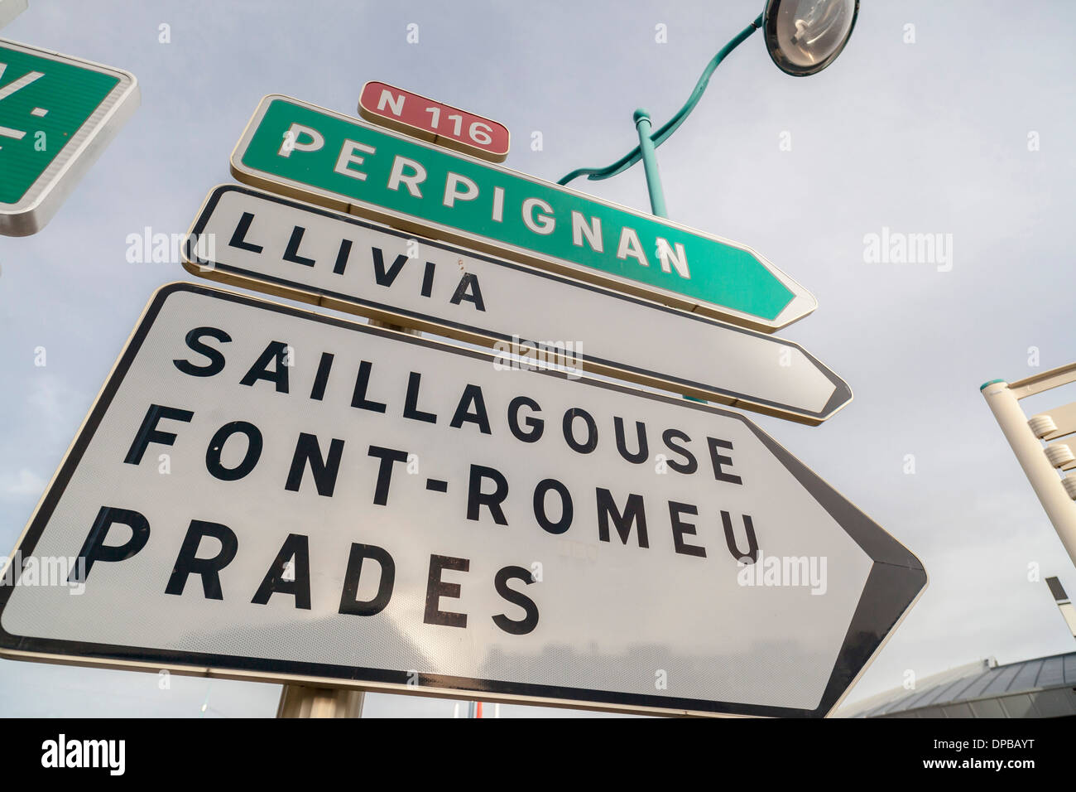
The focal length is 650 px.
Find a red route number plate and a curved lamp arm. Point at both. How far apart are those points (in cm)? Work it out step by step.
Red route number plate: at (434, 121), depth ~ 200.3 cm
Curved lamp arm: at (670, 122), depth ~ 300.0 cm
Gap across the image ~ 102.5 cm
Depth gap = 300.0 - 200.3 = 99.7 cm
Total distance = sqrt(gap across the image**2 + depth gap**2) = sqrt(102.5**2 + 99.7**2) = 143.0 cm
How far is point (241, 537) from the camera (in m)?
1.012
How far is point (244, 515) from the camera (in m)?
1.032
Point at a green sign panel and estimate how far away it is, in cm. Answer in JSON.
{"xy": [506, 212], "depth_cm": 174.5}
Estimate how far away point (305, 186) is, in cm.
156.0
